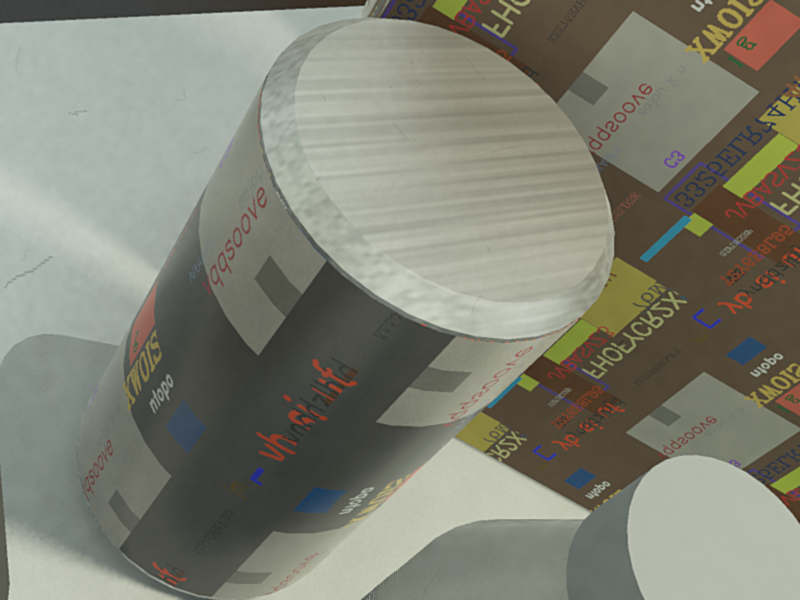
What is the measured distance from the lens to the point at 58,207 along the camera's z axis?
1.005ft

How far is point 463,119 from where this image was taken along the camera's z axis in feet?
0.662

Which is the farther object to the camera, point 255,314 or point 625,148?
point 625,148

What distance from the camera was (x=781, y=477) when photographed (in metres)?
0.299

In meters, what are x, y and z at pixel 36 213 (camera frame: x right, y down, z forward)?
(-0.091, -0.022, 0.302)

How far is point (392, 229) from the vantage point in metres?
0.180

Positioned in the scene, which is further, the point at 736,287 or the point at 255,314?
the point at 736,287

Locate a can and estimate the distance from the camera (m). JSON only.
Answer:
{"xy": [340, 303], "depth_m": 0.181}

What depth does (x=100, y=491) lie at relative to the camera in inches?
10.04

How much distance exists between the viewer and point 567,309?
0.191 metres

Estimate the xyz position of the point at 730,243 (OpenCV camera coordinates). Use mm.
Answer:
(69, -12, 251)

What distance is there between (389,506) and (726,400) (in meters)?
0.086

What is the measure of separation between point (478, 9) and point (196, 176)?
12.9 centimetres

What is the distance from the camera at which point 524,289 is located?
0.186 m

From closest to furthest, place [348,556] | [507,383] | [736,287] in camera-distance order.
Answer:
[507,383] < [736,287] < [348,556]

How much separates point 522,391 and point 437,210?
0.406 ft

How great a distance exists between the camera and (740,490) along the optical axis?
151 millimetres

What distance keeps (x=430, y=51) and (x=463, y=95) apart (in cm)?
1.0
